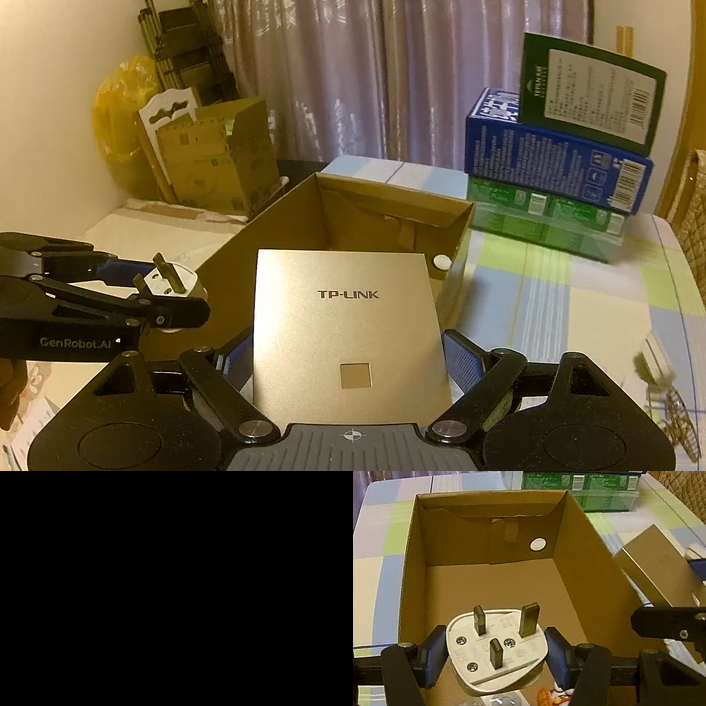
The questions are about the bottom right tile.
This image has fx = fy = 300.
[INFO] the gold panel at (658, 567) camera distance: 17.8 cm
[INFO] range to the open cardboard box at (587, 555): 35.5 cm
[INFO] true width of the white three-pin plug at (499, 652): 4.7 cm
